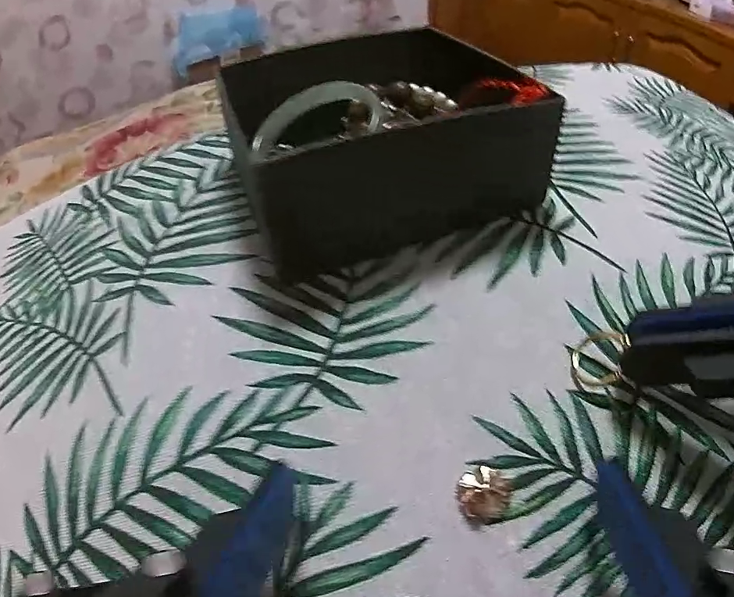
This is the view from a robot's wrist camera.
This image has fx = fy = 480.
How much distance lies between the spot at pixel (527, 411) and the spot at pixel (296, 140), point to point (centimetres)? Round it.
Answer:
20 cm
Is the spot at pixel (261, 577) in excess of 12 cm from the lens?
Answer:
No
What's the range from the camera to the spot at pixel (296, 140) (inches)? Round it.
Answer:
10 in
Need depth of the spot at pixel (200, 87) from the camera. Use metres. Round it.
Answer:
1.18 m
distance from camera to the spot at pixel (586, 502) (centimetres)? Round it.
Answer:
12 cm
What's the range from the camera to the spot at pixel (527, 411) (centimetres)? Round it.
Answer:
14 cm
